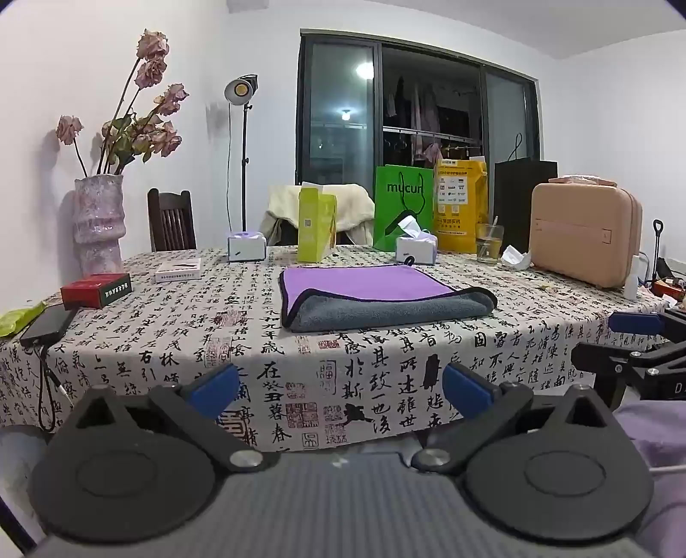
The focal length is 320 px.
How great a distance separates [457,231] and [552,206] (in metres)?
0.357

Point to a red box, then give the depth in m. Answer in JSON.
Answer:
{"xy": [95, 291], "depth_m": 0.403}

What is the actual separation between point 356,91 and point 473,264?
207.5 cm

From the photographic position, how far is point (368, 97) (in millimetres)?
2238

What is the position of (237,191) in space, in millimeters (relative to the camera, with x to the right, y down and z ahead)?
(-679, -622, 1961)

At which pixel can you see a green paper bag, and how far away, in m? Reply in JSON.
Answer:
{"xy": [403, 206], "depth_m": 0.948}

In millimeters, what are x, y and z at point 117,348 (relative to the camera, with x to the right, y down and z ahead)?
(-251, 70, 292)

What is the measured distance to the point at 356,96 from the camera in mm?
2228

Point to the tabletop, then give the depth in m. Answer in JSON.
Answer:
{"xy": [172, 335], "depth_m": 0.337}

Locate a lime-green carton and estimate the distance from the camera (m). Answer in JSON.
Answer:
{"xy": [315, 228], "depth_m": 0.750}

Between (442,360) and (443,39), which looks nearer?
(442,360)

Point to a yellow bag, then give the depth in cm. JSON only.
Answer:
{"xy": [461, 202], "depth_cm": 95.3}

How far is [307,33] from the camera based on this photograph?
6.378ft

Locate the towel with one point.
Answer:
(377,296)

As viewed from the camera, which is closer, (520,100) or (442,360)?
(442,360)

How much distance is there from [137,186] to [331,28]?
2.079 m

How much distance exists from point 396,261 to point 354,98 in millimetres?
2012

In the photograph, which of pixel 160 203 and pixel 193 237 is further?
pixel 193 237

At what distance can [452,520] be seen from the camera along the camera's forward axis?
43mm

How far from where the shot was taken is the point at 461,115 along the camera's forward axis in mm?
3407

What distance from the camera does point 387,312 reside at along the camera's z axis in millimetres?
385

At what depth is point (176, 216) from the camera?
1265 millimetres

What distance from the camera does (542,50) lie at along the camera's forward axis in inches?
85.61
